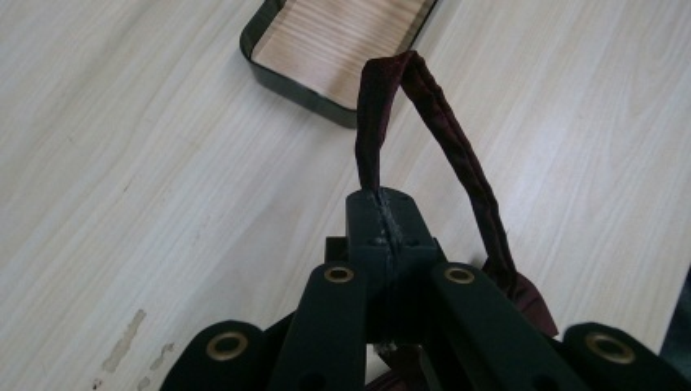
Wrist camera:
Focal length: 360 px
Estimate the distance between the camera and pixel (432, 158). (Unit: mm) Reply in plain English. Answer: The depth at pixel (432, 158) is 238 millimetres.
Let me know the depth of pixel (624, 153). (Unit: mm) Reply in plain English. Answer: Pixel (624, 153) lies at roughly 242 millimetres from the camera.
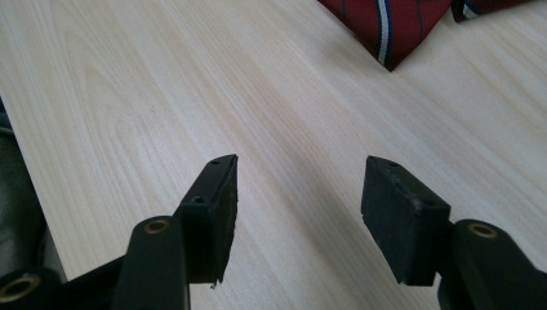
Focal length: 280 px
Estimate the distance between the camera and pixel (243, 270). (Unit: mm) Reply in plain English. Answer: The depth at pixel (243, 270) is 144 millimetres.
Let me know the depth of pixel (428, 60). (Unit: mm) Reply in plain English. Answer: Pixel (428, 60) lies at roughly 150 millimetres from the camera.
